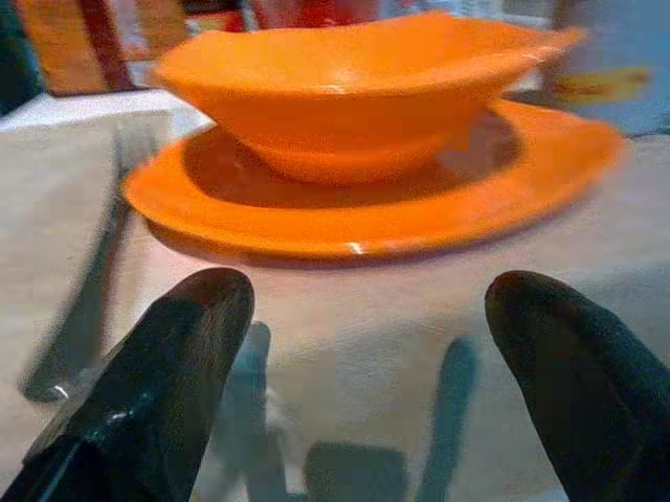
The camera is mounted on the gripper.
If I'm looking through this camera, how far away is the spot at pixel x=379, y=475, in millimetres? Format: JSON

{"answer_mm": 162}

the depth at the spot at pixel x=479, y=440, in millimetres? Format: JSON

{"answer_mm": 167}

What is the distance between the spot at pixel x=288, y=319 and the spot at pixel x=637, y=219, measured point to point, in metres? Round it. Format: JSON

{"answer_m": 0.14}

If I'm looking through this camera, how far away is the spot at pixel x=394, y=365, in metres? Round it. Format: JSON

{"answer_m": 0.13}

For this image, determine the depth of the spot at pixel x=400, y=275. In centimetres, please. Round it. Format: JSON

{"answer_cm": 14}

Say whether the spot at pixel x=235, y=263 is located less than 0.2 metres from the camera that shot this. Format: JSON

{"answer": true}

